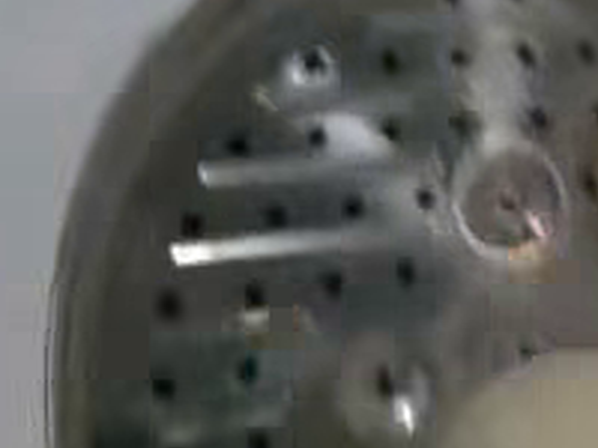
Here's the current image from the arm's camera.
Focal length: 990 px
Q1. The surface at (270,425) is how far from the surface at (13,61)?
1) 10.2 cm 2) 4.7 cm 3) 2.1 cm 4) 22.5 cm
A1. 4

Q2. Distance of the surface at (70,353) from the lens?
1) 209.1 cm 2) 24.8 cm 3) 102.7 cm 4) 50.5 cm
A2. 2

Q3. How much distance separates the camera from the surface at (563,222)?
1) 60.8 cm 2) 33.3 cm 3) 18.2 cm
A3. 2

